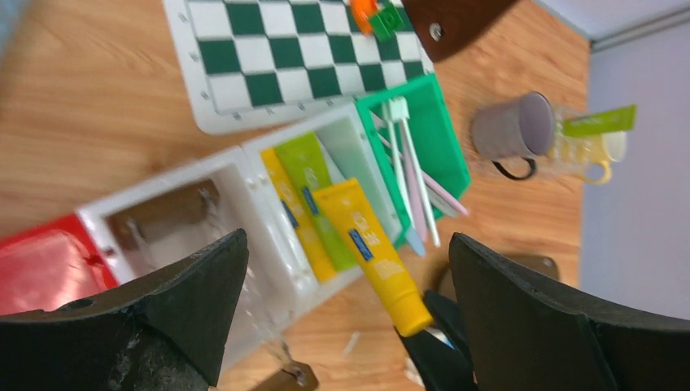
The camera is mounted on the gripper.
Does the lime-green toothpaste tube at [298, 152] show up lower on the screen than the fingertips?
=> No.
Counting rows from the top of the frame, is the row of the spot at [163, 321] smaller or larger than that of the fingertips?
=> Larger.
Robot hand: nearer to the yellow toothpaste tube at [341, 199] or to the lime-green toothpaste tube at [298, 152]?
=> The yellow toothpaste tube.
